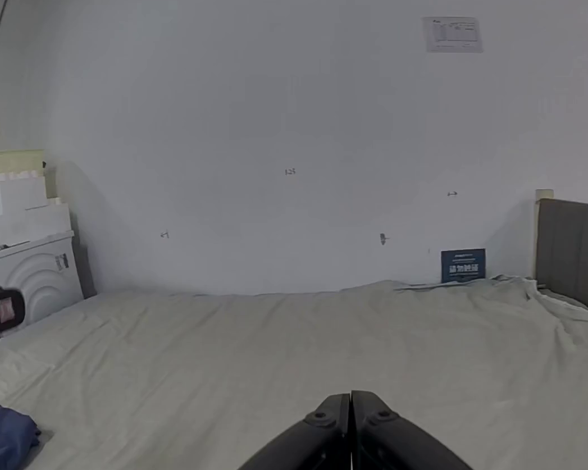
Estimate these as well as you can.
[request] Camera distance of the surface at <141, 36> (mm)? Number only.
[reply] 1332
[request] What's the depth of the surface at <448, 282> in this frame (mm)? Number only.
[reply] 1108
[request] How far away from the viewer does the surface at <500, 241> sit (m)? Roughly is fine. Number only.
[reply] 1.03
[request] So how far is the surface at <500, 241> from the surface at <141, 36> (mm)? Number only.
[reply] 1902
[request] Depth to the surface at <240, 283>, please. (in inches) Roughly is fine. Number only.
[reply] 53
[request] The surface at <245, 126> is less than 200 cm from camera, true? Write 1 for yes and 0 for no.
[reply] 1
